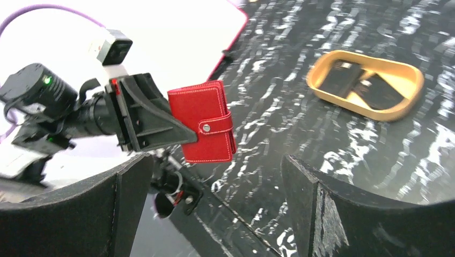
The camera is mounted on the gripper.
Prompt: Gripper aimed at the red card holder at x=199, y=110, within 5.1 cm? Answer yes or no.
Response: no

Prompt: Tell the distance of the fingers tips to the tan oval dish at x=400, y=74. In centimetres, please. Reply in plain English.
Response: The tan oval dish at x=400, y=74 sits 43.8 cm from the gripper's fingertips.

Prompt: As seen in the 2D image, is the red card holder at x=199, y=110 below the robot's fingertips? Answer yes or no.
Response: No.

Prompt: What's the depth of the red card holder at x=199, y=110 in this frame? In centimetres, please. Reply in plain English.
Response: The red card holder at x=199, y=110 has a depth from the camera of 29.4 cm.

